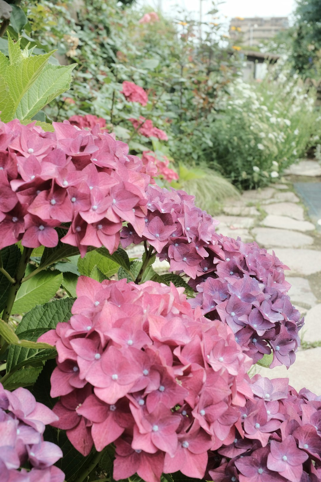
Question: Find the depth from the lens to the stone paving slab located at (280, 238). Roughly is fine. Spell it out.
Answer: Three hundred ninety-six centimetres

